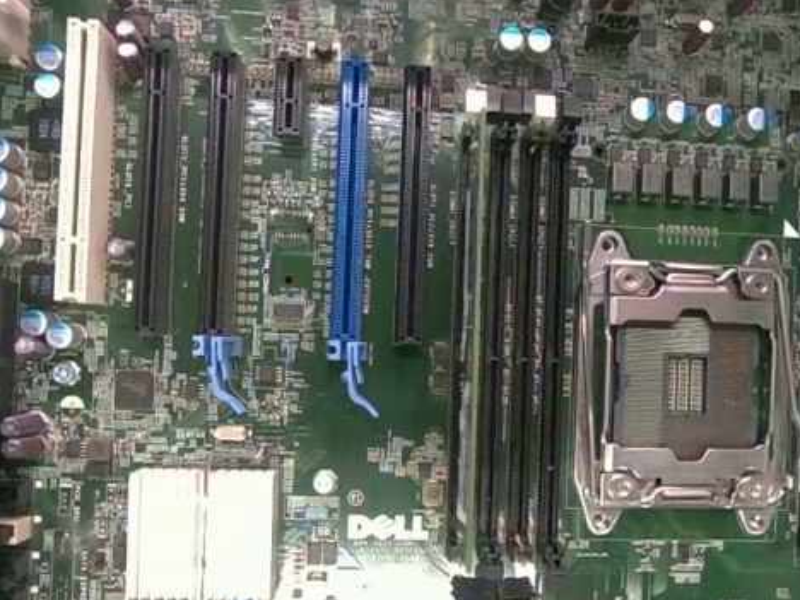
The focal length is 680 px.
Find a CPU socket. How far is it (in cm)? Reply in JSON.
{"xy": [689, 380], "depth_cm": 23.5}
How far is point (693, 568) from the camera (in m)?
0.236
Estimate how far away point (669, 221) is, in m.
0.237
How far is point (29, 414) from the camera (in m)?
0.210
